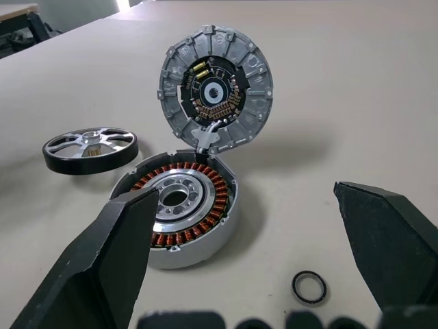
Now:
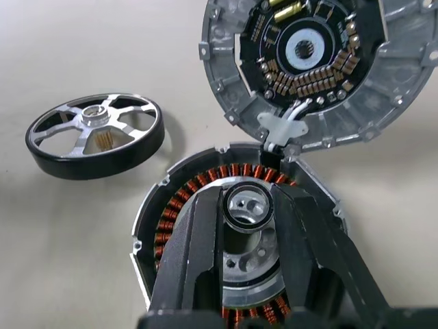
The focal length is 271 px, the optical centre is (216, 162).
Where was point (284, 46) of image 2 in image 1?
[203, 91]
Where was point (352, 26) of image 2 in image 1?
[234, 80]
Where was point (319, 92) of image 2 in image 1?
[224, 116]
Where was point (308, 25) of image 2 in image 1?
[213, 80]
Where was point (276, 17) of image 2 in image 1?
[197, 76]
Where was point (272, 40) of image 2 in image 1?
[196, 88]
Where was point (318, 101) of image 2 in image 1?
[224, 121]
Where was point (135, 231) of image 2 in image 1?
[113, 194]
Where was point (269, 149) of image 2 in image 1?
[200, 152]
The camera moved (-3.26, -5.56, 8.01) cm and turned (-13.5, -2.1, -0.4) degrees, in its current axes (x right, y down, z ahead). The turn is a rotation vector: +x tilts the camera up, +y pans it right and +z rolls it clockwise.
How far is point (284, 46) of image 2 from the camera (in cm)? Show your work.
Match in image 1: (203, 91)
Lens distortion: small
Corrected for the turn = (203, 91) rotated by (13.5, 2.1, 0.4) degrees = (213, 17)
Parallax in x = 213 − 284 = -71 px
Pixels from centre = 213 − 216 = -3 px
Depth = (focal length × move right − pixels from centre × move ahead) ÷ parallax = (271 × (-3.26) − (-3) × 8.01) ÷ (-71) = (-883.46 − (-24.03)) ÷ (-71) = -859.43 ÷ (-71) = 12.1 cm
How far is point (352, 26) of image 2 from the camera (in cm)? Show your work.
Match in image 1: (234, 80)
Lens distortion: small
Corrected for the turn = (234, 80) rotated by (13.5, 2.1, 0.4) degrees = (247, 3)
Parallax in x = 247 − 352 = -105 px
Pixels from centre = 247 − 216 = 31 px
Depth = (focal length × move right − pixels from centre × move ahead) ÷ parallax = (271 × (-3.26) − 31 × 8.01) ÷ (-105) = (-883.46 − 248.31) ÷ (-105) = -1131.77 ÷ (-105) = 10.8 cm
